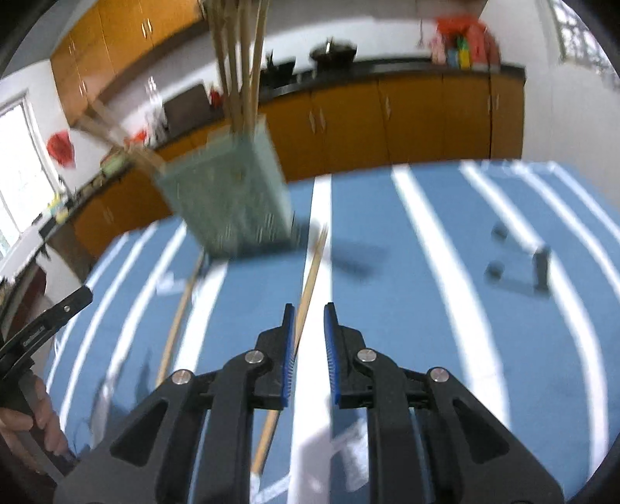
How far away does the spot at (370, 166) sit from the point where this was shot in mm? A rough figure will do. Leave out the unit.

1366

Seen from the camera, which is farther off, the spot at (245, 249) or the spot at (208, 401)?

spot at (245, 249)

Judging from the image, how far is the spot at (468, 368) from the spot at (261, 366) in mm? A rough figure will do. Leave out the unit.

156

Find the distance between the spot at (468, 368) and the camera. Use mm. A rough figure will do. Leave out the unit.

133

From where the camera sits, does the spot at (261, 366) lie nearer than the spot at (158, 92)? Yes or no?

yes

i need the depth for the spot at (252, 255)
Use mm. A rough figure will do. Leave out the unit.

287

